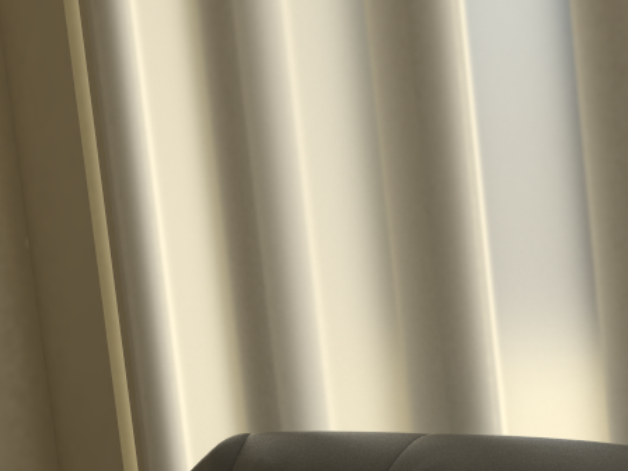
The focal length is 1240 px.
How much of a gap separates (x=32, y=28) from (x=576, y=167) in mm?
1912

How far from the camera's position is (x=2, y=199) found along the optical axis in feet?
12.4

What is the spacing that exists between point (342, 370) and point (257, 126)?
62 cm

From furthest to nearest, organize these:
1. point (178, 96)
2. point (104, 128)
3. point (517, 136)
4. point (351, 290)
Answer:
point (104, 128) → point (178, 96) → point (351, 290) → point (517, 136)

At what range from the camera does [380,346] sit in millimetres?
2803

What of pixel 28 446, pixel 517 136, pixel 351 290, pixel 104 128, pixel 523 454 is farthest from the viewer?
pixel 28 446

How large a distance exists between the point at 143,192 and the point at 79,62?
1.57 ft

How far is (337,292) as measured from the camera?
2.88m

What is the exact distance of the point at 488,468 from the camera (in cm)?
222

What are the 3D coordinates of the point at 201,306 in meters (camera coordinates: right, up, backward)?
(-0.29, -0.18, -3.25)

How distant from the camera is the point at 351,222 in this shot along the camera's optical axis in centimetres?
282

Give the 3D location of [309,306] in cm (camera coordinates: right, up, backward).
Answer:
(-1, -17, -295)

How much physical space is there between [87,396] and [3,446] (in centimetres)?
30

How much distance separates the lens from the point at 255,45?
2979mm

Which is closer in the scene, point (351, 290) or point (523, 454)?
point (523, 454)

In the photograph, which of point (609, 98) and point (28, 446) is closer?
point (609, 98)

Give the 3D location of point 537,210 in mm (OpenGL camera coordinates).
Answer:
(444, 49, -2450)

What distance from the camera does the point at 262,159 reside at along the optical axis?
301cm

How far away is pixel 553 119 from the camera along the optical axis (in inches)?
94.4

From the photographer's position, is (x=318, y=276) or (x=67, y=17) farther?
(x=67, y=17)

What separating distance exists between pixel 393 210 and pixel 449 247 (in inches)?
6.8

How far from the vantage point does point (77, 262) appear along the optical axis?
3.66m

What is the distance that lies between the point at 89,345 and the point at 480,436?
5.40 feet
